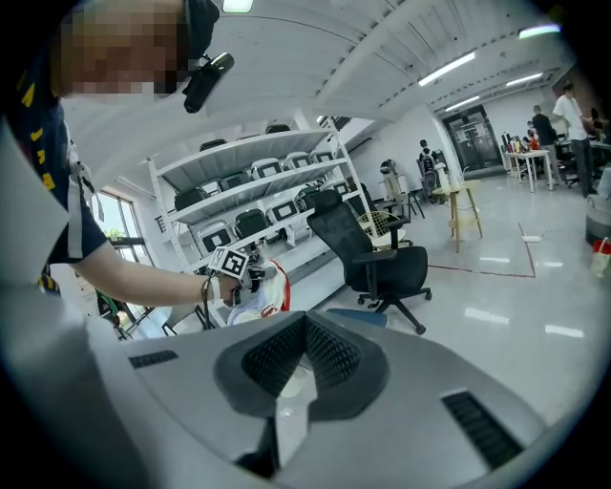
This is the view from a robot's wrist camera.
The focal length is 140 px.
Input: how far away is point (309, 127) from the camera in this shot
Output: ~1.82 m
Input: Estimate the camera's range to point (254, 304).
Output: ~0.43 m
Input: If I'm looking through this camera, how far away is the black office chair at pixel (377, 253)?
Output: ~0.72 m
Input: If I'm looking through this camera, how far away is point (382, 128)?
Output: ~3.44 m
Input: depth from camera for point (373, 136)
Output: ~3.77 m
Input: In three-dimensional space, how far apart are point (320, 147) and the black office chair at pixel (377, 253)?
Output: ~1.94 m
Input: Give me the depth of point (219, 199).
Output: ~1.03 m
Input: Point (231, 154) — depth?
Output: ~1.17 m
